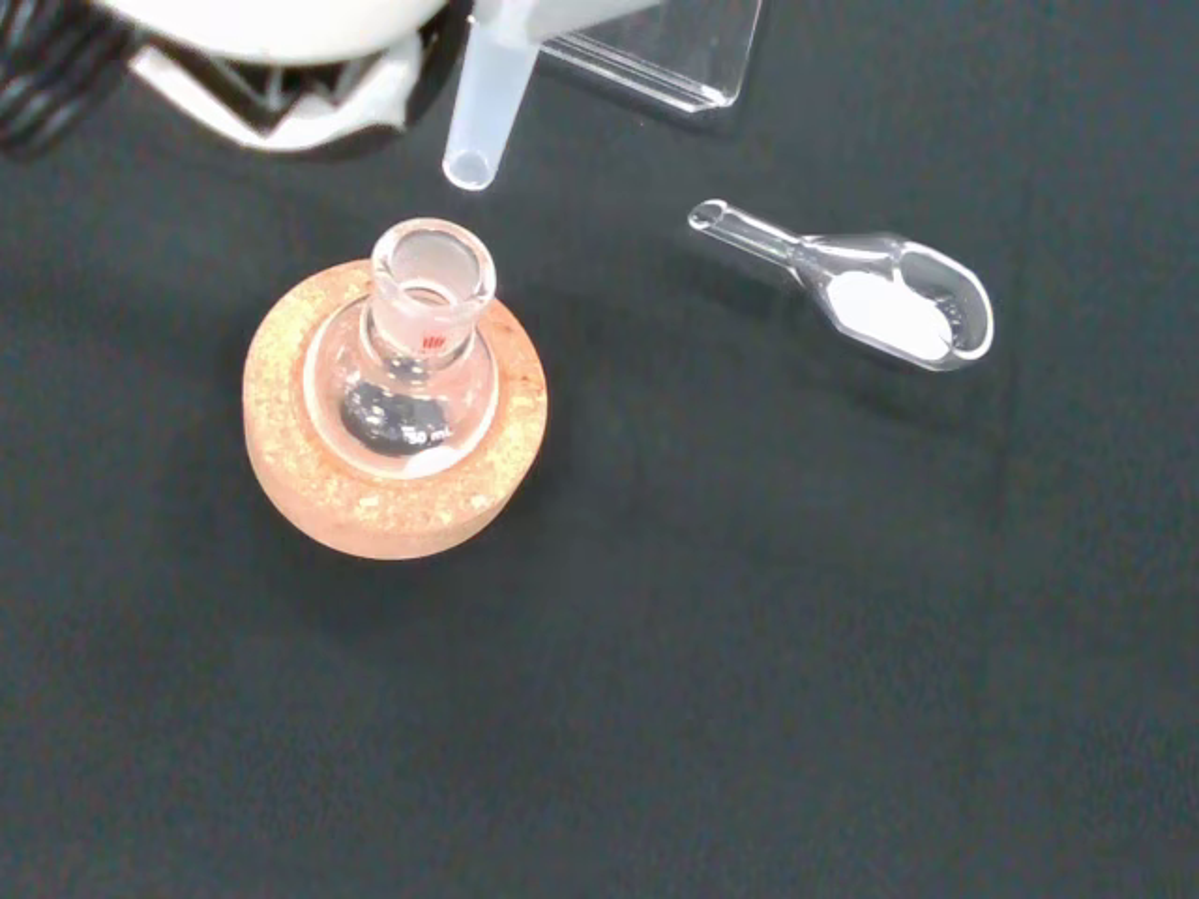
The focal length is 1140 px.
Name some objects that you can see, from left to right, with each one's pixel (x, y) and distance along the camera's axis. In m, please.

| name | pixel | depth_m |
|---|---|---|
| clear glass flask | [399, 383] | 0.272 |
| clear plastic tray | [690, 57] | 0.400 |
| white powder | [883, 309] | 0.378 |
| glass weighing funnel | [894, 294] | 0.378 |

